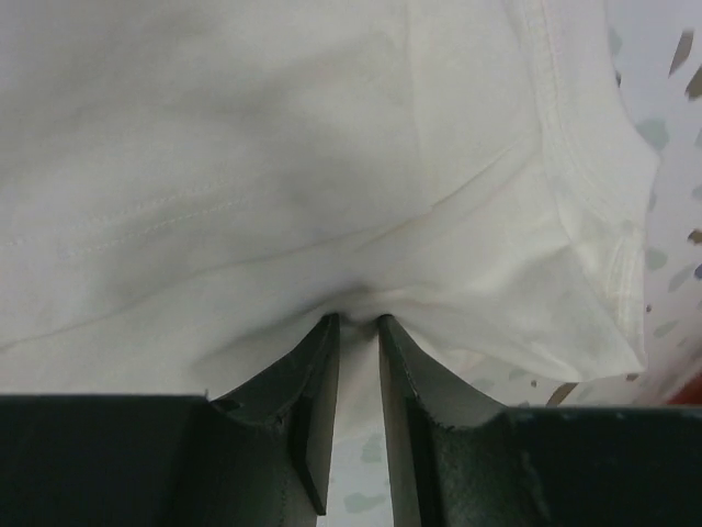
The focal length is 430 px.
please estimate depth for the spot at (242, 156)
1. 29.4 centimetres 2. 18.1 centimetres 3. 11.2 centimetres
3
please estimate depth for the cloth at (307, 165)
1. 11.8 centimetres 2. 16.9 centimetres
1
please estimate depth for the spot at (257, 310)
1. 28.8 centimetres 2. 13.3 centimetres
2
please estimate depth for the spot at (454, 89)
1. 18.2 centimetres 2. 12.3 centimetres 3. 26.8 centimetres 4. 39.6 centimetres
2
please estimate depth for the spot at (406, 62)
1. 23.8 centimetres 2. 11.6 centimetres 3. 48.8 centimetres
2
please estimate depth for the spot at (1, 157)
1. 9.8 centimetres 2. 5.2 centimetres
1
